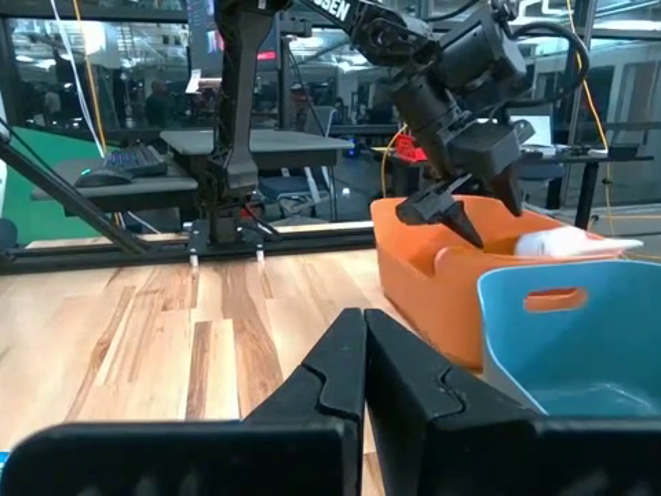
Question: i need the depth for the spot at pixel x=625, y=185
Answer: 4.40 meters

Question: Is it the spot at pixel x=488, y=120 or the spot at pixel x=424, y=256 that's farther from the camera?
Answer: the spot at pixel x=424, y=256

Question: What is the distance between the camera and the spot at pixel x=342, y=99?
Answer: 3.48 meters

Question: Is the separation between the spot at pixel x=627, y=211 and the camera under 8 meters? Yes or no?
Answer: yes

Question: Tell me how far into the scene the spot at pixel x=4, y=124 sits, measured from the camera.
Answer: 0.65 meters

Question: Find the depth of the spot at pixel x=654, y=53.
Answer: 4.10 meters

